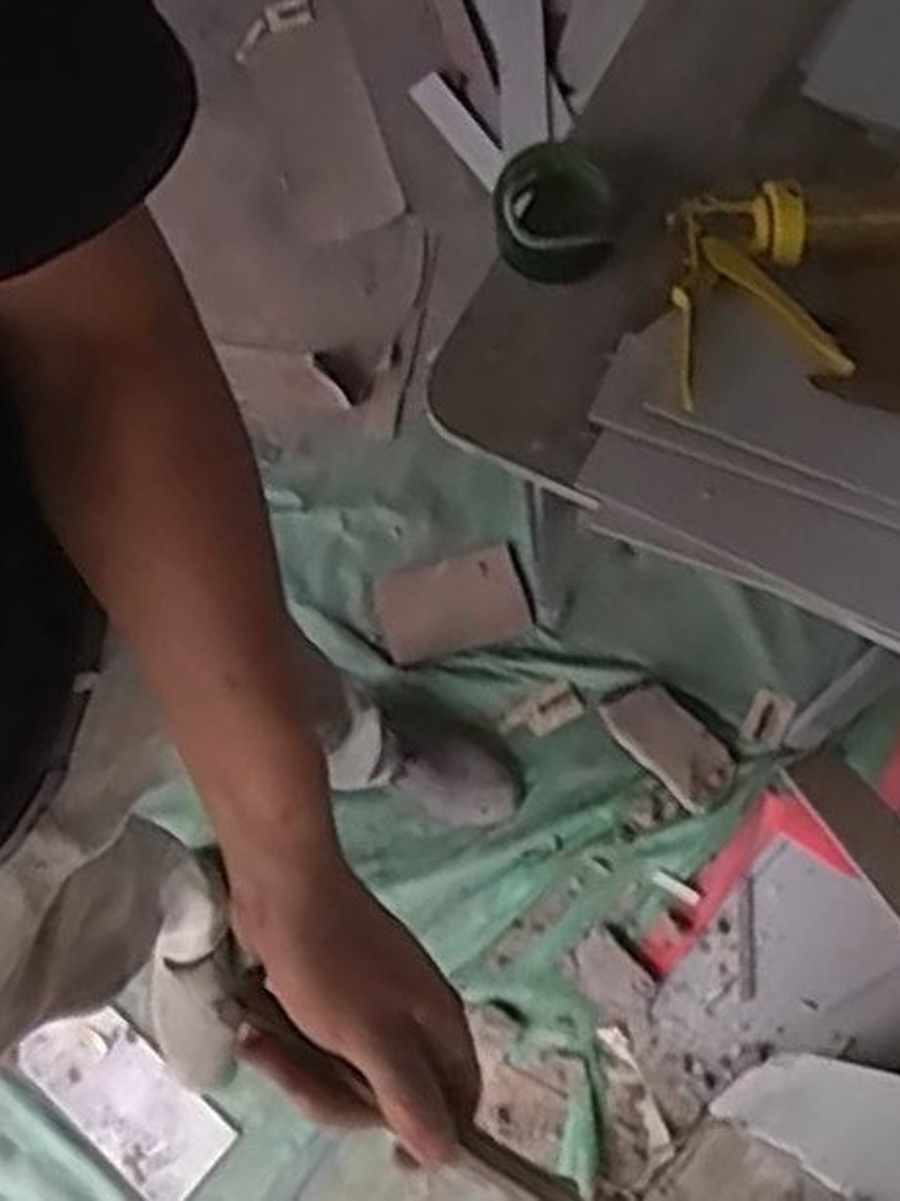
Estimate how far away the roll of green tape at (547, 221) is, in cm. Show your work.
Opposite edges: (552, 140), (552, 284)
Physical span ≈ 11.1 cm
Span in pixels = 284 − 140 = 144 px
Focal length ≈ 1270 px
Depth = focal length × physical span ÷ span in pixels = 1270 × 11.1 ÷ 144 = 97.9 cm
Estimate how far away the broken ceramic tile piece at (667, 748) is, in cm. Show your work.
Opposite edges: (614, 693), (721, 796)
Physical span ≈ 18.6 cm
Span in pixels = √((721 − 614)² + (796 − 693)²) = 149 px
Depth = focal length × physical span ÷ span in pixels = 1270 × 18.6 ÷ 149 = 158.5 cm
